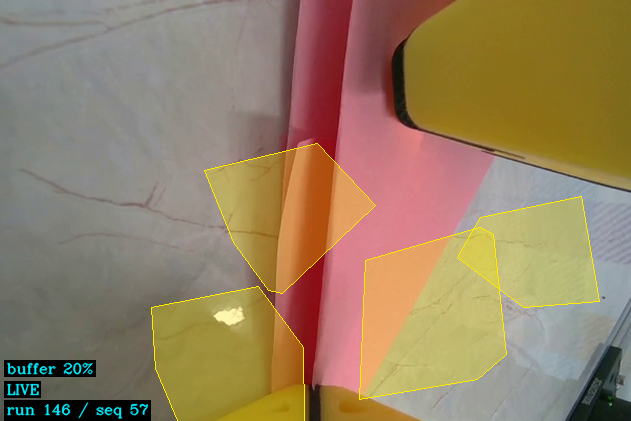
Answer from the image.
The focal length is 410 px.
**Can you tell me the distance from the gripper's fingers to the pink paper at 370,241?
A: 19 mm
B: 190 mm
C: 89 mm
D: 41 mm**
D: 41 mm

